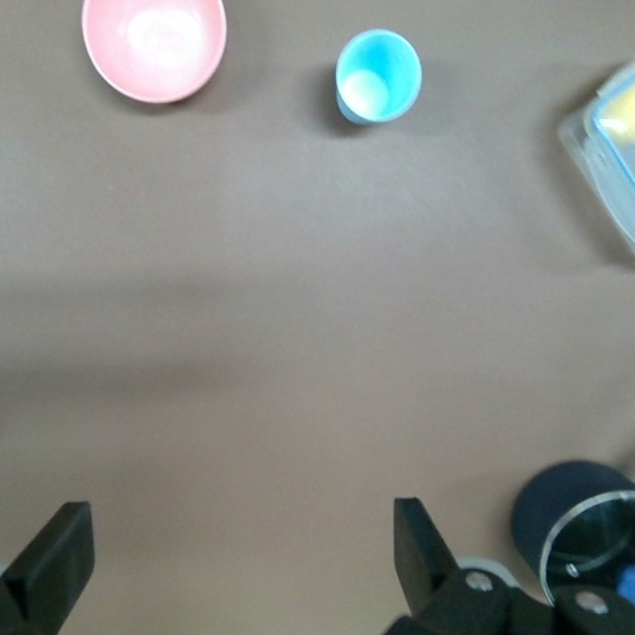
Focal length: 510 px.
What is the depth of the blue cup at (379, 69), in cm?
46.6
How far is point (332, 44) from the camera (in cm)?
52.8
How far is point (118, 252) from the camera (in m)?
0.566
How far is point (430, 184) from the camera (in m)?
0.557
